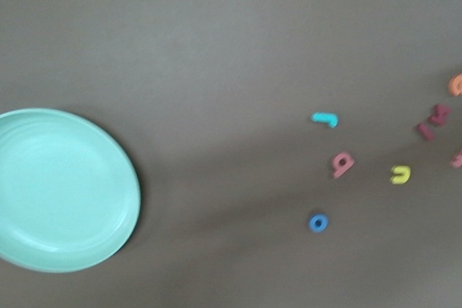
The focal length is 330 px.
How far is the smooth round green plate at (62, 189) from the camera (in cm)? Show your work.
Actual size: about 19.6 cm
Edge pixels: (62, 112), (62, 272)
Apparent size = 272 - 112 = 160 px
Depth = focal length * actual size / apparent size = 330 * 19.6 / 160 = 40.4 cm
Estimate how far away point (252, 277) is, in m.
0.48
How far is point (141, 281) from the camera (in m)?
0.45
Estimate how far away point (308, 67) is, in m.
0.41
